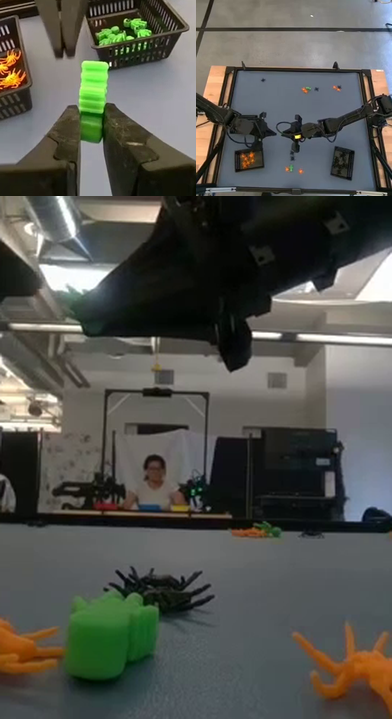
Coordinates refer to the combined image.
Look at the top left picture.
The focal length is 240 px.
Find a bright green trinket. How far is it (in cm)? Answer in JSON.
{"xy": [94, 84], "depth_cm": 9.9}
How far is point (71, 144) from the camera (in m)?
0.069
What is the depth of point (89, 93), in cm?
9.8
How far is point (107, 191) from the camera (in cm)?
21.3
